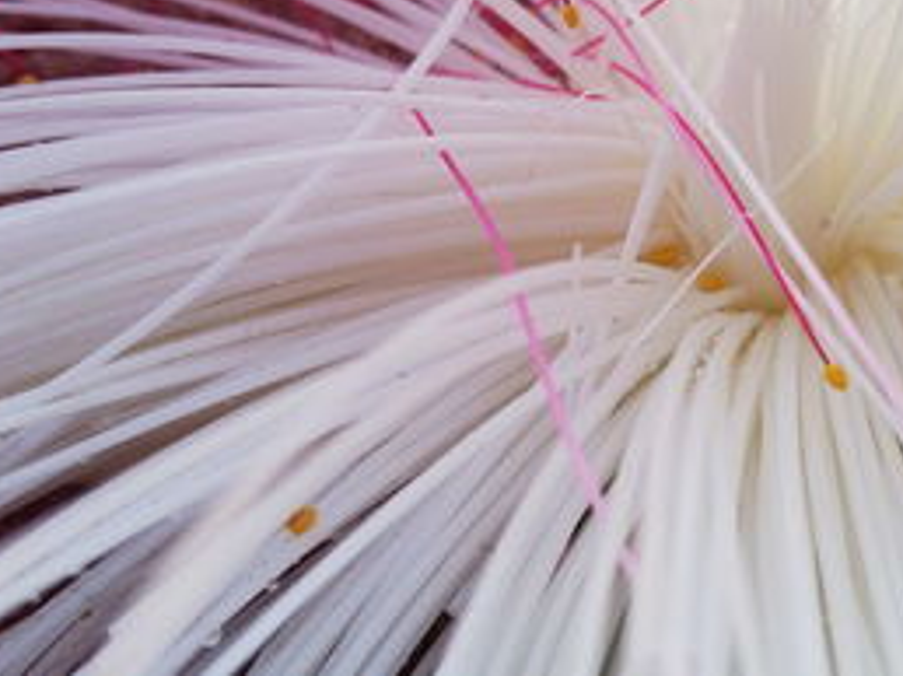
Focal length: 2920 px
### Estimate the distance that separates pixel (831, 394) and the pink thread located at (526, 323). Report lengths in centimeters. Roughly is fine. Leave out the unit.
2

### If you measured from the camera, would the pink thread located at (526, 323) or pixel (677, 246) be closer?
pink thread located at (526, 323)

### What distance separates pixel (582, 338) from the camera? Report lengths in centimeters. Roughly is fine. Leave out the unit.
15

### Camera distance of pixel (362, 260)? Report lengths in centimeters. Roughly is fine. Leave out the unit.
16

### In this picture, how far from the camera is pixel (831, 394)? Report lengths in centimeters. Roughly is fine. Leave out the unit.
15

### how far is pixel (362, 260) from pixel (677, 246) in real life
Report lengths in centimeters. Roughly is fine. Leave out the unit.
2

